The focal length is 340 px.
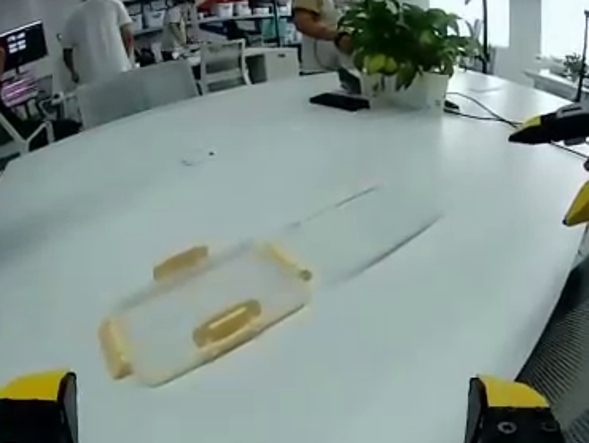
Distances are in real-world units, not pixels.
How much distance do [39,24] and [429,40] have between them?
338.8cm

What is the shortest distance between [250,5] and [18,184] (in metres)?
4.313

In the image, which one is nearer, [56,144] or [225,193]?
[225,193]

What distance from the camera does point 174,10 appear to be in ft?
14.881

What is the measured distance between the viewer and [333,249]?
36.2cm

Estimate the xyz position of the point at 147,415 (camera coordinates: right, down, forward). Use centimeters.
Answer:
(-10.7, 14.3, 20.2)

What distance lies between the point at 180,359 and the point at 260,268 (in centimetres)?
12.6

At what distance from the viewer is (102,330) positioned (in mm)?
266

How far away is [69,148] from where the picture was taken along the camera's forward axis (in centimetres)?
78.5

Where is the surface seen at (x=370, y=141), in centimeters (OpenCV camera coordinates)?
(14.9, -15.7, 63.7)

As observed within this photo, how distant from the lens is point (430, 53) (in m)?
0.732

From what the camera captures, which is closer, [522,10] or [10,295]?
[10,295]

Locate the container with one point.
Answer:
(204, 313)

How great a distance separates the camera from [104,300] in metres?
0.302

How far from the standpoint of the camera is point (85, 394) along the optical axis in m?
0.209

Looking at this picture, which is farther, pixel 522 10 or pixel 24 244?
pixel 522 10

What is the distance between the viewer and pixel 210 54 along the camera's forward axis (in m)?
2.936

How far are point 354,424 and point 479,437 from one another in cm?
15.4
